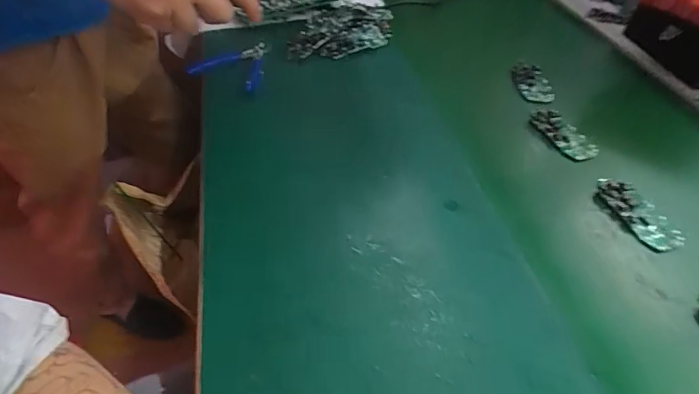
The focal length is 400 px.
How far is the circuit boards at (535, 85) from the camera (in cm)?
59.5
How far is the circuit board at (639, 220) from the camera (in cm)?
43.3
